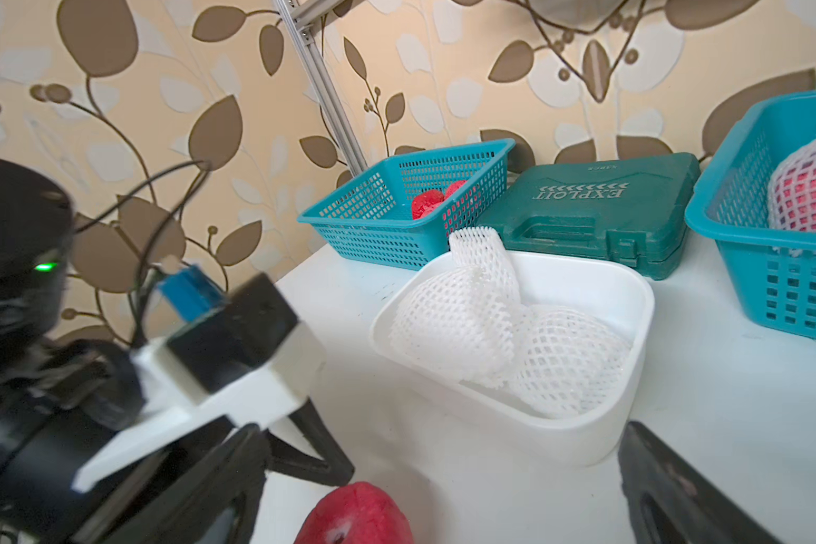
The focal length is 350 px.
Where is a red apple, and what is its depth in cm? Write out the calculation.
Location: (356, 529)
Opposite edges: (303, 523), (408, 523)
Apparent size = 408 - 303 = 105 px
Real size ≈ 6.9 cm
Distance from the camera = focal length · real size / apparent size = 350 · 6.9 / 105 = 23.0 cm
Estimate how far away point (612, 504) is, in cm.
22.7
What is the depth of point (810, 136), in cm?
36.3
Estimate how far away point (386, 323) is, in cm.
38.6
